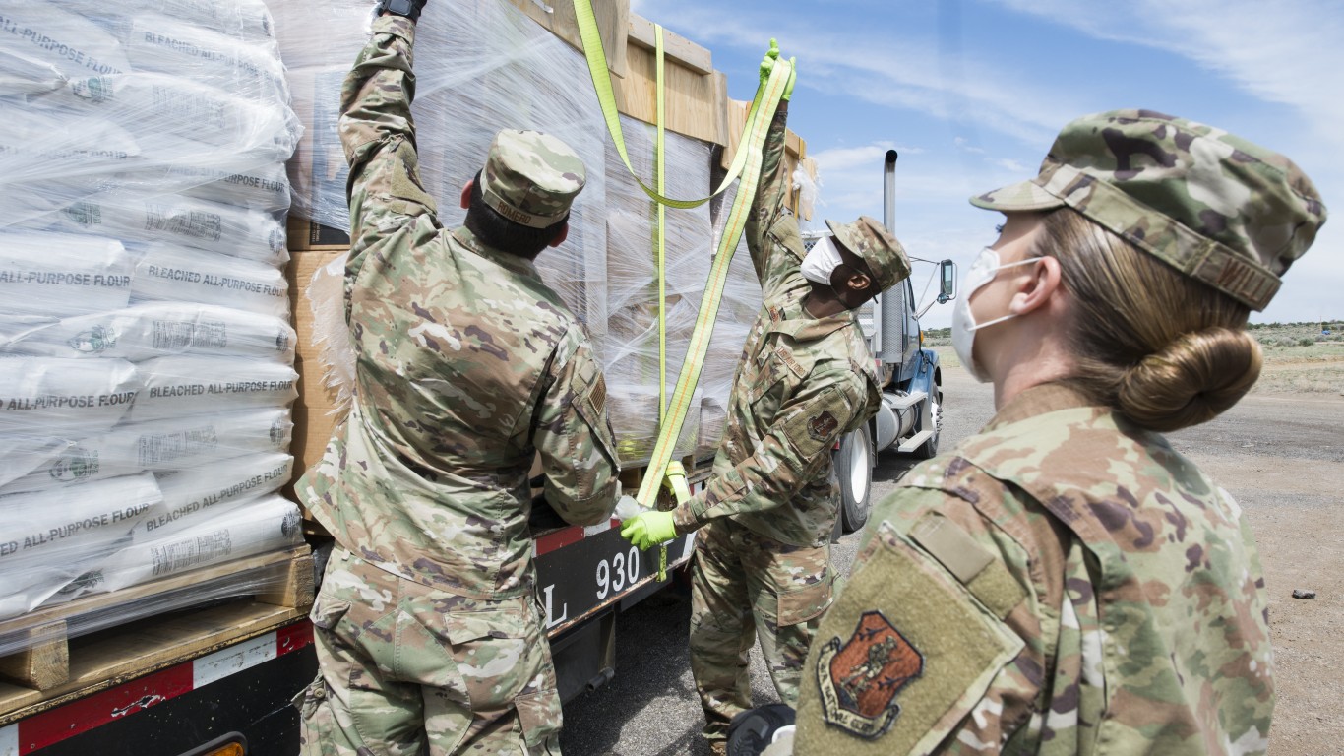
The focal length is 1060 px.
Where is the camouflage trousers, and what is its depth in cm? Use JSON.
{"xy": [752, 609], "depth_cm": 327.8}
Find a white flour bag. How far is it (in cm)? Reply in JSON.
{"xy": [198, 545], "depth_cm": 218.3}
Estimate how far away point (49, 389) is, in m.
1.97
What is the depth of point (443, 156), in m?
2.59
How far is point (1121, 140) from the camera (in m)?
1.37
